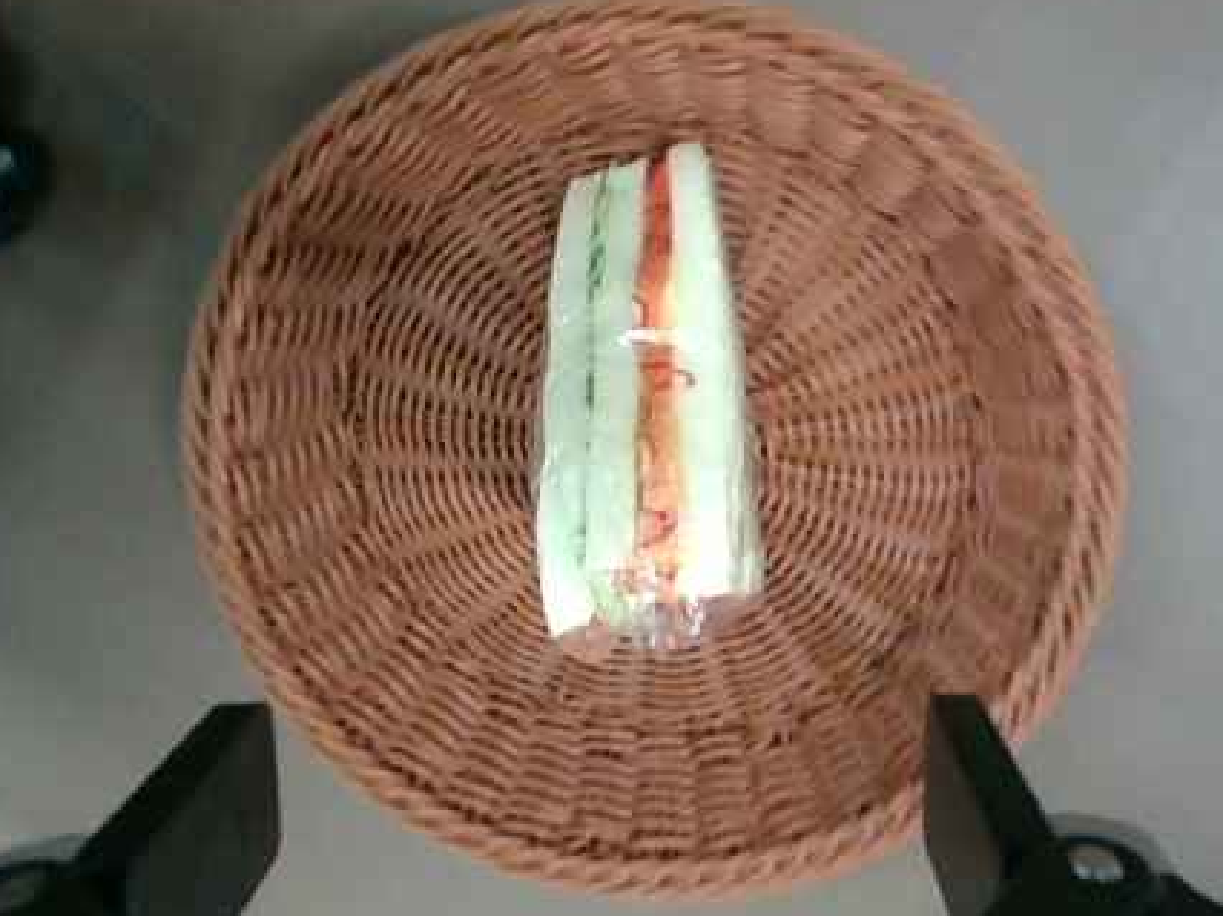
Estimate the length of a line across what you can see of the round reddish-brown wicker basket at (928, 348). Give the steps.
Real size: about 29.0 cm
Edge pixels: (305, 736), (998, 146)
Size in pixels = sqrt((998 - 305)^2 + (736 - 146)^2) = 910 px
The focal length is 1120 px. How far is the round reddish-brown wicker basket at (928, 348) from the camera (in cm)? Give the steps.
Depth = focal length * real size / size in pixels = 1120 * 29.0 / 910 = 35.7 cm
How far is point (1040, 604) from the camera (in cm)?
34.7
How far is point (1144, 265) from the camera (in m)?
0.377
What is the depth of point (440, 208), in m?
0.372
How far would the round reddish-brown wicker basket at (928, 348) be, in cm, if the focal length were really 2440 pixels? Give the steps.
Depth = focal length * real size / size in pixels = 2440 * 29.0 / 910 = 77.8 cm
